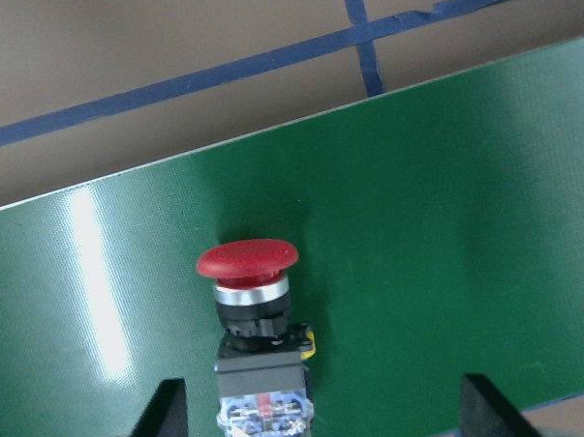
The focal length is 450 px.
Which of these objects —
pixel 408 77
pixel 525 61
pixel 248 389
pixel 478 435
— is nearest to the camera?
pixel 478 435

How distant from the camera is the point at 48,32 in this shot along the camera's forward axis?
0.795 feet

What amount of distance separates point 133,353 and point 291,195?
95mm

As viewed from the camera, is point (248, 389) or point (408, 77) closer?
point (248, 389)

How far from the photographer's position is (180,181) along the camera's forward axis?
18.2 cm

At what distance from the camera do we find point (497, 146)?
0.186 m

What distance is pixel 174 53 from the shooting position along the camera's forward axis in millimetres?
246

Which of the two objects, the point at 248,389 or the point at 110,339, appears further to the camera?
the point at 110,339

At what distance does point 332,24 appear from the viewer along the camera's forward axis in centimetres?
24.7

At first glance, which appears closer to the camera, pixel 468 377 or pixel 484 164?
pixel 468 377

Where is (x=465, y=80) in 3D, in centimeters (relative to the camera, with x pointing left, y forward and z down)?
(-6.9, 18.1, -5.5)

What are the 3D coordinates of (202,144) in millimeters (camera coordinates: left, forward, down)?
(50, 252, -41)

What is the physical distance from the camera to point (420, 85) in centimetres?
18.0

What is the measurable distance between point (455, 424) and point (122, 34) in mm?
256

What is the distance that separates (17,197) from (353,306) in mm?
197

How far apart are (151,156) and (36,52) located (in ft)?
0.271

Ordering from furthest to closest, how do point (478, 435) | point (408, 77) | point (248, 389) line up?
point (408, 77)
point (248, 389)
point (478, 435)

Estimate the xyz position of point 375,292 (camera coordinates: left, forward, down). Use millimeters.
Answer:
(-35, 191, 31)

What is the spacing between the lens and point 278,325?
0.541ft

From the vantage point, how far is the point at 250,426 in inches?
6.39

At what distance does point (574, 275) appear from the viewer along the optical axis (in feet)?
0.634

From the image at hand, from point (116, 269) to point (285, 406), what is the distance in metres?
0.088

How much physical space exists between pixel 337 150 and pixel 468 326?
0.094 meters
